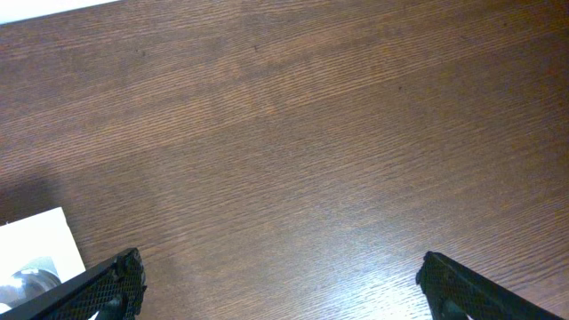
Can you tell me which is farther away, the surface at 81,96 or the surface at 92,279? The surface at 81,96
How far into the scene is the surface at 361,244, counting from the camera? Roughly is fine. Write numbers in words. Three hundred seven millimetres
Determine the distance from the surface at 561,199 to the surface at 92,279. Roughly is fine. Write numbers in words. Four hundred seventy-four millimetres
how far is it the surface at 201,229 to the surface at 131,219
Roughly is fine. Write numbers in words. Sixty-seven millimetres
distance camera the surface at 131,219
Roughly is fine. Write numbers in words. Two hundred seventy-five millimetres
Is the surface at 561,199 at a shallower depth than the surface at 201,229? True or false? False
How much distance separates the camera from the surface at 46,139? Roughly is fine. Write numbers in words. Two hundred sixty-nine millimetres
